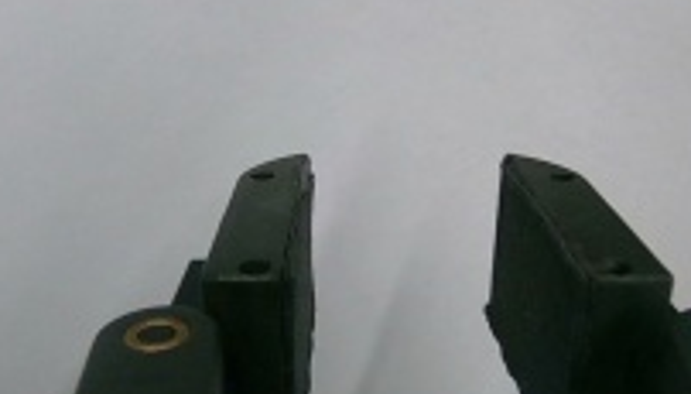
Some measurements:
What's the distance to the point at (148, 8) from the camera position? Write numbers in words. eighteen centimetres
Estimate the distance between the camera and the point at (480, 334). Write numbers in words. fifteen centimetres
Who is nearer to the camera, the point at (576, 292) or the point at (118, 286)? the point at (576, 292)
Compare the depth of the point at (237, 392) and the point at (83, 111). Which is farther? the point at (83, 111)
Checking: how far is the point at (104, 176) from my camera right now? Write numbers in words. fifteen centimetres
